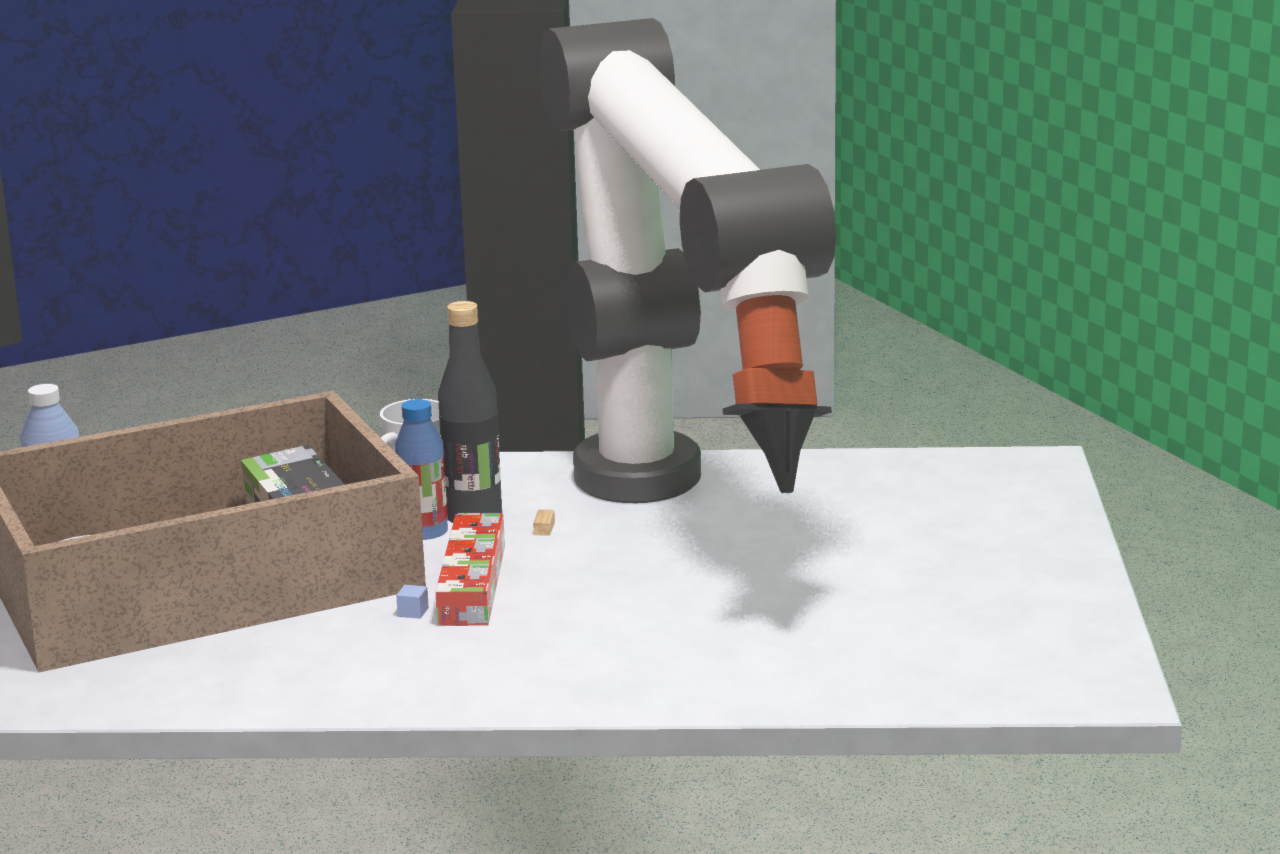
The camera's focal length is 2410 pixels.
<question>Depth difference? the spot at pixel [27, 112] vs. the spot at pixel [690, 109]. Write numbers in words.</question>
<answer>Three hundred twenty-three centimetres</answer>
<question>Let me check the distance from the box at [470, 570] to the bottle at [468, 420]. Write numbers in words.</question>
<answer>Twenty centimetres</answer>
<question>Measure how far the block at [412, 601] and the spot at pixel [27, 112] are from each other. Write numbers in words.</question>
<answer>Three hundred sixty centimetres</answer>
